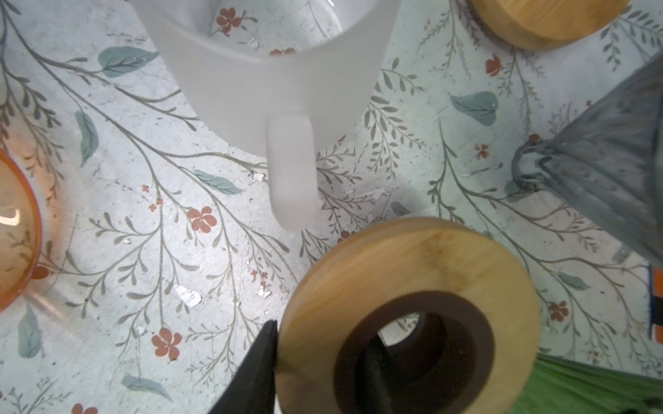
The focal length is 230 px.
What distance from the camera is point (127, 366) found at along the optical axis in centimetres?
13.8

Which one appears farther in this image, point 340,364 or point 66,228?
point 66,228

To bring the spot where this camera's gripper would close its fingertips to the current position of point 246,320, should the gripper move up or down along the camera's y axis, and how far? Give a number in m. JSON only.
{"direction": "down", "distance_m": 0.018}

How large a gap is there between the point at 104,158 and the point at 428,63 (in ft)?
0.634

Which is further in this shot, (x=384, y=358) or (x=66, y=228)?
(x=66, y=228)

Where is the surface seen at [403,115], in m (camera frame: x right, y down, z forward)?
(0.051, -0.050, 0.143)

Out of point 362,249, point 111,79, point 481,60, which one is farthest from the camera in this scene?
point 481,60

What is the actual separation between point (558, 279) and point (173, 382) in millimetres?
266

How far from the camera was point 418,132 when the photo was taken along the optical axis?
145 mm

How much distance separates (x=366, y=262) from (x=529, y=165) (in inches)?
5.80

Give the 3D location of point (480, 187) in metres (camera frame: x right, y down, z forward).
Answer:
(0.105, -0.009, 0.152)

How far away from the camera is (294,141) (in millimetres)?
72

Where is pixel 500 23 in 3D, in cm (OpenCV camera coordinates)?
(9.5, -8.8, 12.2)

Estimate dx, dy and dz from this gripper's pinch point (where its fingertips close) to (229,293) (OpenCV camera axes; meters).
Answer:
(-0.054, 0.002, 0.047)

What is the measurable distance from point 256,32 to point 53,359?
21.1 centimetres

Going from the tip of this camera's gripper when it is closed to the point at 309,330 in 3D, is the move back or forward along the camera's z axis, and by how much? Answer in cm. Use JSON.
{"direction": "back", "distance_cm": 2.3}

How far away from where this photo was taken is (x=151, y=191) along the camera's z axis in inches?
5.17

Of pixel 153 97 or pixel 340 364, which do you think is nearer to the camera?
pixel 340 364

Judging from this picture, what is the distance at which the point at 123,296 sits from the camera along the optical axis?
0.442 feet

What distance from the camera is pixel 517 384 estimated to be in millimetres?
84

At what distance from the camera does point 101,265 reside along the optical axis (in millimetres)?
132

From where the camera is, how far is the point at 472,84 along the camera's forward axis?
0.477 ft

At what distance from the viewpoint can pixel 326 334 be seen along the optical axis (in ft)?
0.237

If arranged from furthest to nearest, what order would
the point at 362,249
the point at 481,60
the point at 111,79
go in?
the point at 481,60 → the point at 111,79 → the point at 362,249

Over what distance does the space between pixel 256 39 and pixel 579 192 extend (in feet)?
0.571

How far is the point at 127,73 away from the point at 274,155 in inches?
4.57

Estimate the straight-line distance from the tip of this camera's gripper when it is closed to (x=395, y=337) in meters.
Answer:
0.087
